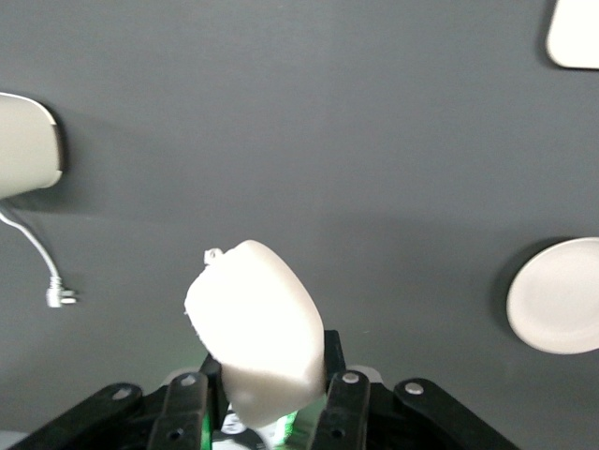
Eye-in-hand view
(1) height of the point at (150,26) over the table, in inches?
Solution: Approx. 0.0 inches.
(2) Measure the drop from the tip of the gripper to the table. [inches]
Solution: Approx. 16.0 inches.
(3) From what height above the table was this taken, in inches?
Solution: Approx. 21.2 inches.
